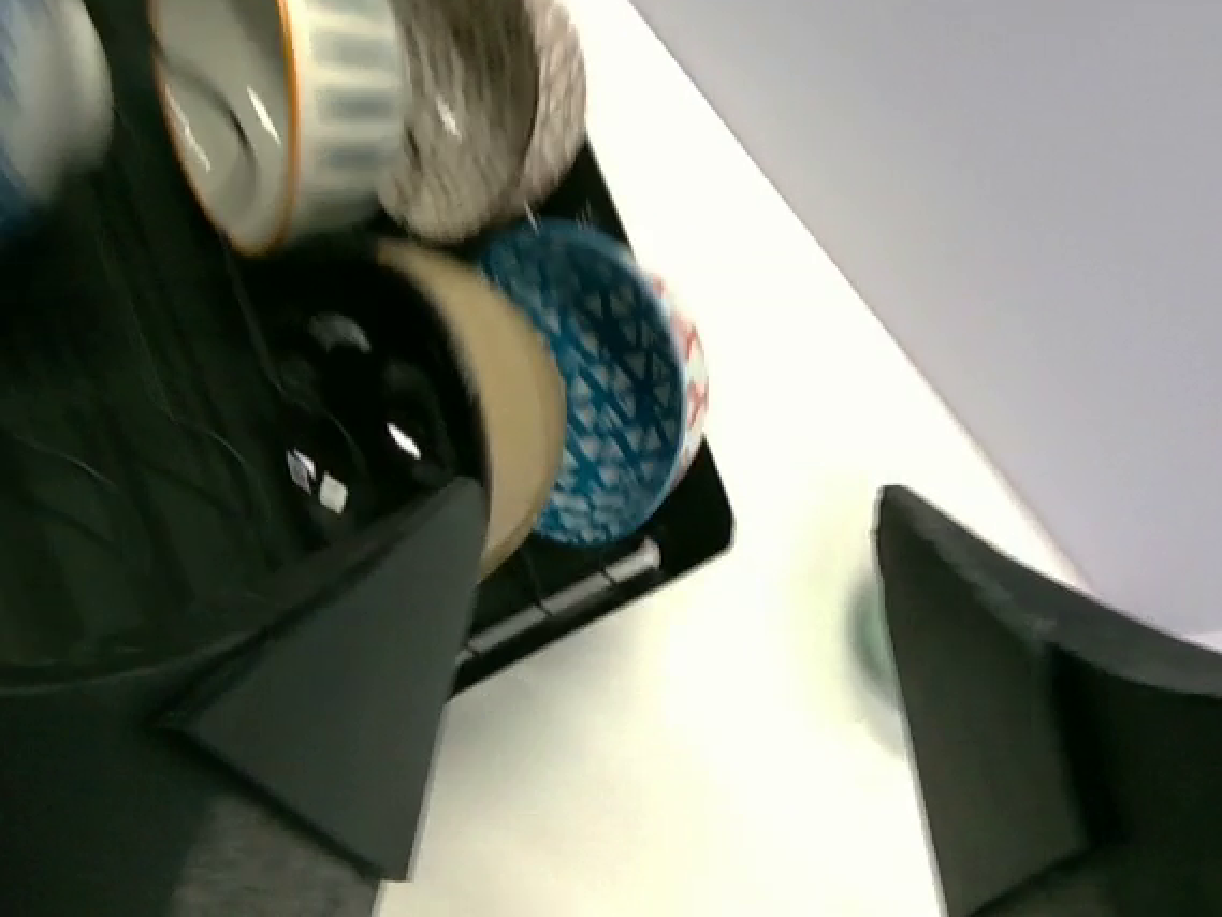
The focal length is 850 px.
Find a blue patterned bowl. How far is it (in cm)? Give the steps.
Location: (574, 282)
Endpoints: (561, 220), (627, 535)
Size in pixels = √((627 - 561)² + (535 - 220)²) = 322 px
Real size ≈ 11.5 cm
Distance = focal length × real size / size in pixels = 850 × 11.5 / 322 = 30.4 cm
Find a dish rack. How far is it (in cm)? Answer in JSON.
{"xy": [155, 531], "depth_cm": 27.5}
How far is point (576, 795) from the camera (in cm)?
37.8
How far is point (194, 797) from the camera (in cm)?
6.8
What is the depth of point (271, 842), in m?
0.080
